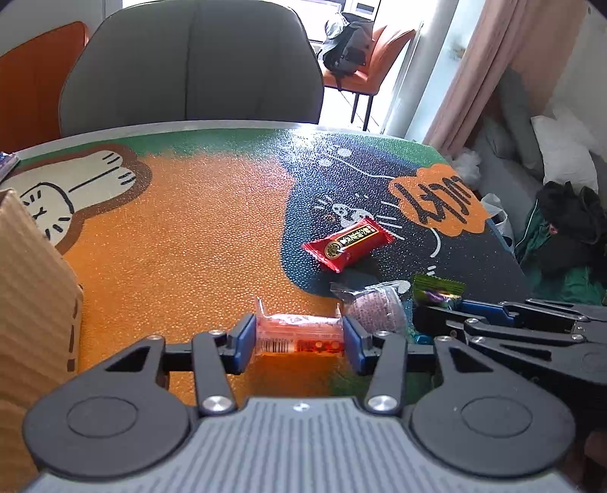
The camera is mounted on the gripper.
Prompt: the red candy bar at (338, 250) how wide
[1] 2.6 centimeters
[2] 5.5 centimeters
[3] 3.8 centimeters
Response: [1] 2.6 centimeters

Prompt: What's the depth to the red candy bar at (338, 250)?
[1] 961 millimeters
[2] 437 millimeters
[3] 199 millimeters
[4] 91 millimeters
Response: [3] 199 millimeters

